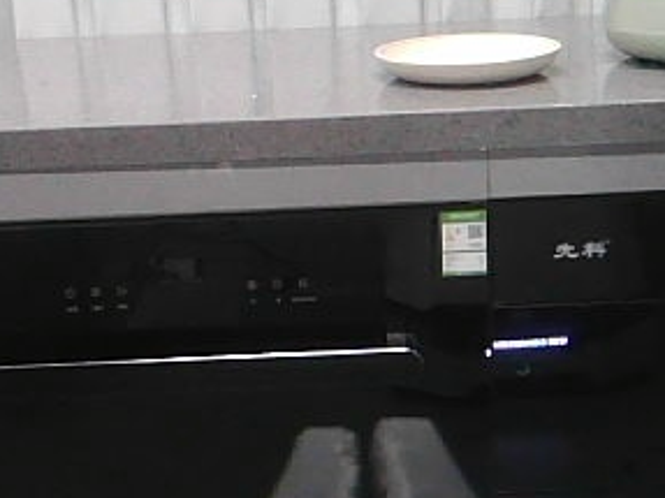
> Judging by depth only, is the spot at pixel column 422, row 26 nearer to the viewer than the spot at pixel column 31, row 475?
No
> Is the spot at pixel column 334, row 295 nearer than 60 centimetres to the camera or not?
No
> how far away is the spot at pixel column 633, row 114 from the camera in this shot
103.5 centimetres
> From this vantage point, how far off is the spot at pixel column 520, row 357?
112.4 centimetres
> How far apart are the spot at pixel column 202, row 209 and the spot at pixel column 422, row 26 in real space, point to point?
67.4 centimetres
